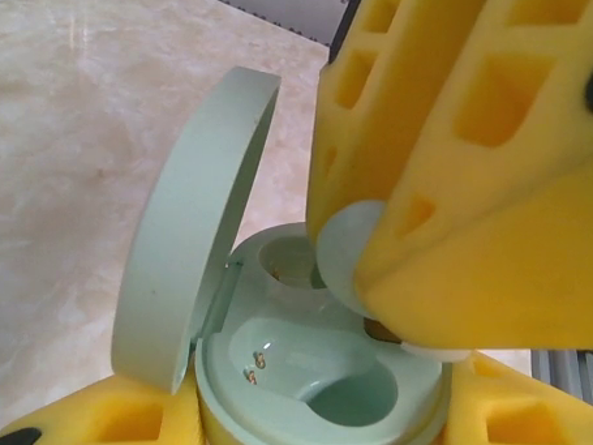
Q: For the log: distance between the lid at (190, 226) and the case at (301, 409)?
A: 2.8cm
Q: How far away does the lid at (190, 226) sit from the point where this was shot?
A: 6.4cm
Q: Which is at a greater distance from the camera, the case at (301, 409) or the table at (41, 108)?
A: The table
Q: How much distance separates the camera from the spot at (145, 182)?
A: 40.8cm
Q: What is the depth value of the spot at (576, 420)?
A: 6.5cm
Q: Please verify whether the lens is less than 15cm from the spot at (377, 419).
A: Yes
